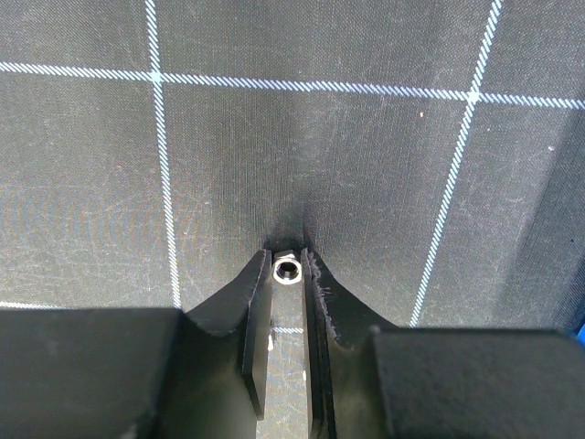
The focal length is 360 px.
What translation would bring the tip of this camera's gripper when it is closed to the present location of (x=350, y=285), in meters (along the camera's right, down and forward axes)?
(0.027, 0.011, 0.005)

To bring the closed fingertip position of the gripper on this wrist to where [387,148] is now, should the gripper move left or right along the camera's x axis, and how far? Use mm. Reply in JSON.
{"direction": "right", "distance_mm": 36}

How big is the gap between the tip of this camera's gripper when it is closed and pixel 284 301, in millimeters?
22

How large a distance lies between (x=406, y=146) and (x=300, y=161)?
0.039m

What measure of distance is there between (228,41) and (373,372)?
114mm

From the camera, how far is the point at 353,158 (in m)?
0.131

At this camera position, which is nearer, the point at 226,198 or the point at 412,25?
the point at 412,25

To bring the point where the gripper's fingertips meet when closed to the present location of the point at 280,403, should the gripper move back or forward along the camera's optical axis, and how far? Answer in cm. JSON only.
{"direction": "forward", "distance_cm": 4.0}

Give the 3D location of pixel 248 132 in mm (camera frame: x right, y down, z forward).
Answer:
(-17, -31, 130)

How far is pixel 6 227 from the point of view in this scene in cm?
15.3

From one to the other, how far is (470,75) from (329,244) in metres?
0.078

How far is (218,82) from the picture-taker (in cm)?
12.3

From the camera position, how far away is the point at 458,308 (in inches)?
6.17

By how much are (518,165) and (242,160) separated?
0.331ft

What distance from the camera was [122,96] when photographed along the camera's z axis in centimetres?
12.7

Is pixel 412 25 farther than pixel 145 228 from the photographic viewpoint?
No

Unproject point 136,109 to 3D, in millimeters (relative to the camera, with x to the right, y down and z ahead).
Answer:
(-57, -40, 128)

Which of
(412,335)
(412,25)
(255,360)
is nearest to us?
(412,335)

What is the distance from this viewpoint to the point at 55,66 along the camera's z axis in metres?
0.124

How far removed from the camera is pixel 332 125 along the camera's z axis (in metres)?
0.127

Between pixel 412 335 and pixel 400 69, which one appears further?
pixel 400 69

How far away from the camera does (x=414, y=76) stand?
0.388ft

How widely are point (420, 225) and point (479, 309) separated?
51mm

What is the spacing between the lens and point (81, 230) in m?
0.151

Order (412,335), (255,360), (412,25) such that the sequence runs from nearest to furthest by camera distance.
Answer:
(412,335) < (255,360) < (412,25)

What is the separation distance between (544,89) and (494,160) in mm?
27

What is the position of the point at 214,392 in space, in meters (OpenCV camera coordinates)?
(-0.012, 0.026, 0.052)
